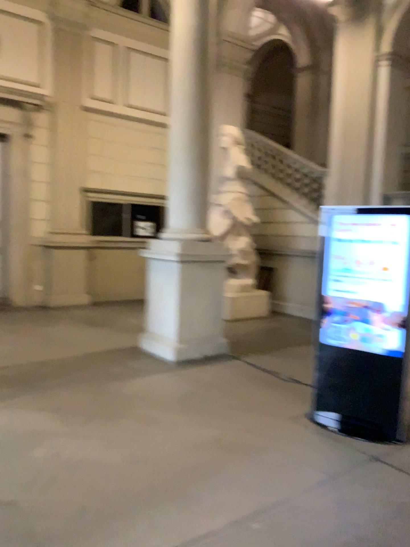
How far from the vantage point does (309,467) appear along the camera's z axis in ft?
10.1

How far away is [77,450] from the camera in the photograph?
10.5ft

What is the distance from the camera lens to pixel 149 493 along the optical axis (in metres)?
2.71

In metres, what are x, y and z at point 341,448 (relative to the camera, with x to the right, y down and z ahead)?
(1.00, 1.31, 3.38)

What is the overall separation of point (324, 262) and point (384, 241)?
52 centimetres

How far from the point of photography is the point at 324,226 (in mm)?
3885

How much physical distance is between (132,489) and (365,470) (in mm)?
1557

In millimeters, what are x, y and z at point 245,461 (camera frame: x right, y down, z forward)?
(272, 1297, 3131)

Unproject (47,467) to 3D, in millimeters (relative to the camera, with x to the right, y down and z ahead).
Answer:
(-1025, 1264, 2951)

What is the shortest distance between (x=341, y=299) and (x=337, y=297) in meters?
0.04

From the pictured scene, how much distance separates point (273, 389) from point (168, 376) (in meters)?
1.12

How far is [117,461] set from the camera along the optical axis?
3062 millimetres

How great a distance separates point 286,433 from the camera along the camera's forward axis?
3.58 meters

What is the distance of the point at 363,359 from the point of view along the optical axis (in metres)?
3.70

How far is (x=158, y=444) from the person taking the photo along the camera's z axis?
3.33 m

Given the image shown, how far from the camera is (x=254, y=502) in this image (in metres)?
2.68
